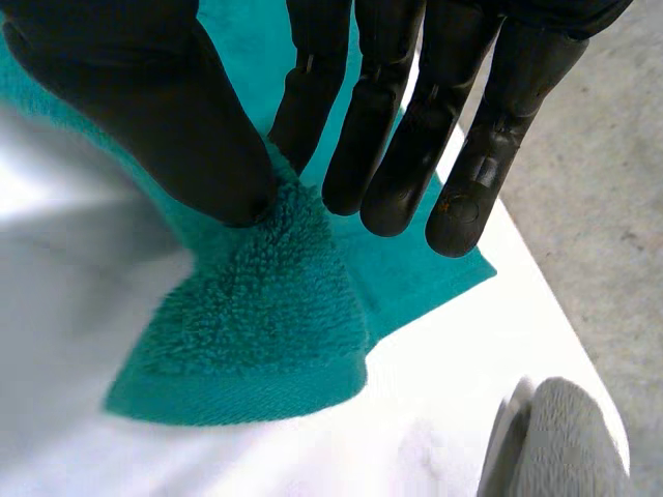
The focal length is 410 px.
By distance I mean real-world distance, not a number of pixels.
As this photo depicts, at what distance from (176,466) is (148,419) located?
20 mm

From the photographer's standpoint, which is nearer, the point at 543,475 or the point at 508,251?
the point at 543,475

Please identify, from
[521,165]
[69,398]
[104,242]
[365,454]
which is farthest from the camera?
[521,165]

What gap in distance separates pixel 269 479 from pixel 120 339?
0.085 meters

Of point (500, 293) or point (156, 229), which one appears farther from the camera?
point (500, 293)

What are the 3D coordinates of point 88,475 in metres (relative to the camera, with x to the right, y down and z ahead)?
(-0.077, 0.075, 0.131)

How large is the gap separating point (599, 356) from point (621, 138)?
277 mm

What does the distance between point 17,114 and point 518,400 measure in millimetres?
373

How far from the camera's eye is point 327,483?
0.188m

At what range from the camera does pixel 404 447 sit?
0.229 meters

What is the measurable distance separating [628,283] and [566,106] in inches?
8.88

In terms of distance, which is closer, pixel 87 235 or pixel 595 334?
pixel 87 235

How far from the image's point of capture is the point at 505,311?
40.2 centimetres

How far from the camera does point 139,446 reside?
0.469 ft

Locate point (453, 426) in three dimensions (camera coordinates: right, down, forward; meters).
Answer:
(0.082, 0.119, 0.267)

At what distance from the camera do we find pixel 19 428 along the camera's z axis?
12.4 cm

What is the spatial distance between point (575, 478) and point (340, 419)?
0.474 ft

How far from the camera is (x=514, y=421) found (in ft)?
1.000

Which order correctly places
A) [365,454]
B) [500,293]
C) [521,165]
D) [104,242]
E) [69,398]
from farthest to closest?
[521,165], [500,293], [365,454], [104,242], [69,398]

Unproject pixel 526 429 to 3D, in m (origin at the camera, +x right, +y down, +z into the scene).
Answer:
(0.149, 0.138, 0.303)

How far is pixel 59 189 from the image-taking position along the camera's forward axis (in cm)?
15.9

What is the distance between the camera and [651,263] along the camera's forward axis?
47.0 centimetres

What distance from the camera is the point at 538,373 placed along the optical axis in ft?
1.295
